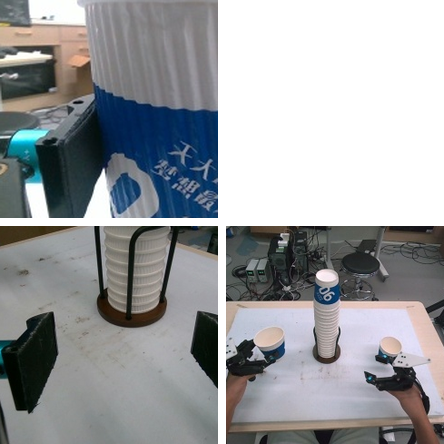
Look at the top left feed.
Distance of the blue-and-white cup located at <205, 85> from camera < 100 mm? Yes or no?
Yes
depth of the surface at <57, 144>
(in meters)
0.072 m
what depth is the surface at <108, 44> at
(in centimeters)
6.8 cm
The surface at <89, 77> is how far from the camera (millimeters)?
2729 mm
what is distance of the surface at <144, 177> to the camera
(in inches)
2.9 in
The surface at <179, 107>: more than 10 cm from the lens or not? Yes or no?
No
